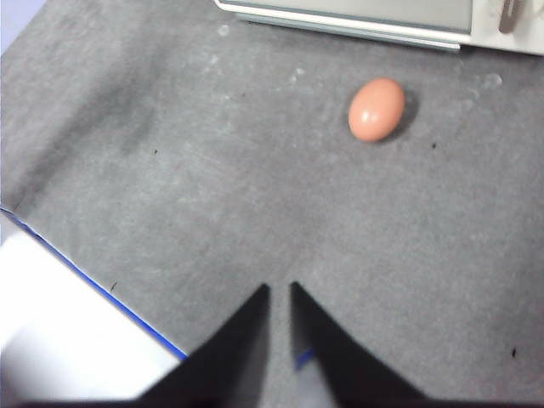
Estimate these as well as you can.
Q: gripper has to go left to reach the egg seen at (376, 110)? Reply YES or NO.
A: NO
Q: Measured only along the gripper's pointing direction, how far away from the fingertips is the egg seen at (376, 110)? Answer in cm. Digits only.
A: 22.4
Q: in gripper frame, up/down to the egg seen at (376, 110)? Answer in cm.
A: up by 2.8
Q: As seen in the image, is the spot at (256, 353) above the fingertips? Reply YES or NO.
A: NO
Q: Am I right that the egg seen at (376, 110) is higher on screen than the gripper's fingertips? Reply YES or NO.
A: YES
